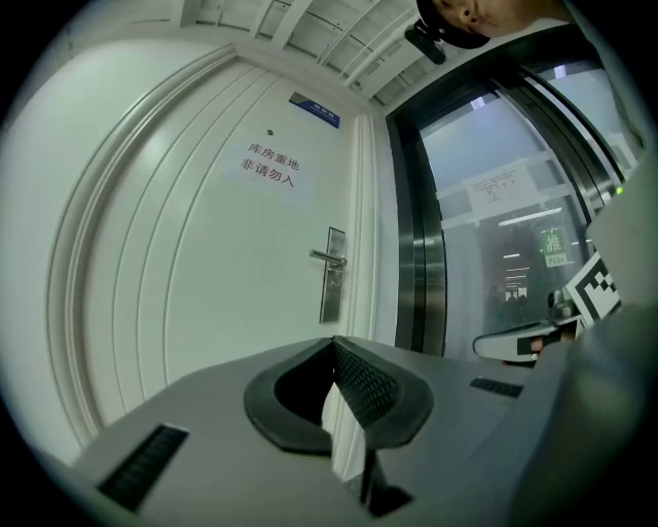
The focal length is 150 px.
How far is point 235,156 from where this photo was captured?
38.8 centimetres

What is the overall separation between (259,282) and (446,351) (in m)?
0.79

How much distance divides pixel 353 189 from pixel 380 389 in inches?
26.91

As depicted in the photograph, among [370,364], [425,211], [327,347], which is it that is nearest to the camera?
[370,364]

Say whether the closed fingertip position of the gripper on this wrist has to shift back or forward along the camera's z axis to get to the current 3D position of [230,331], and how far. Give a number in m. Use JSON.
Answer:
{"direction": "forward", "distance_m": 0.227}

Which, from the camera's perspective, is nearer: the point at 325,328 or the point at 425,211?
the point at 325,328

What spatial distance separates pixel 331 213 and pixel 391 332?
555 mm

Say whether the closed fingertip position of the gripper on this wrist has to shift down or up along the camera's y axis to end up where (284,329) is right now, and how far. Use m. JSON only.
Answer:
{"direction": "down", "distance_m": 0.140}

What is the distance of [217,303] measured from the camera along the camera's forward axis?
0.33 metres

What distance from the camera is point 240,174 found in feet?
1.29

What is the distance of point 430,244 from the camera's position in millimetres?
698

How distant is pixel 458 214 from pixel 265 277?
0.86 metres

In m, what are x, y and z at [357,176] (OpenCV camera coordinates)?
(0.120, -0.387, 0.637)

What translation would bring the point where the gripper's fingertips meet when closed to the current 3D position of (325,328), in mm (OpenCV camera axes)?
(-25, 164, 374)

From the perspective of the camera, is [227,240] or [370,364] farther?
[227,240]

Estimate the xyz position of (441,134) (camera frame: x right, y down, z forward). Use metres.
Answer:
(0.715, -0.828, 0.695)

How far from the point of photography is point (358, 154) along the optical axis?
673 mm

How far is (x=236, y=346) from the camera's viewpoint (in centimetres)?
33.7

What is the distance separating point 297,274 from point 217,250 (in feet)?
0.77

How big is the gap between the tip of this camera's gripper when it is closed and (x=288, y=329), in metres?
0.36

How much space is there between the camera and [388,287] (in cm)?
63.2

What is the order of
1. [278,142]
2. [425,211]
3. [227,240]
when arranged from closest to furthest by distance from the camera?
[227,240], [278,142], [425,211]

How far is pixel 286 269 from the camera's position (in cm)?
44.5

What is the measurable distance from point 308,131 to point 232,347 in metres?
0.84

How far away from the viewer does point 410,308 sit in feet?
2.00

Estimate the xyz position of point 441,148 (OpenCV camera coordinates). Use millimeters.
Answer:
(678, -697, 697)

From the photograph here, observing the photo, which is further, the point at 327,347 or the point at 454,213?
the point at 454,213
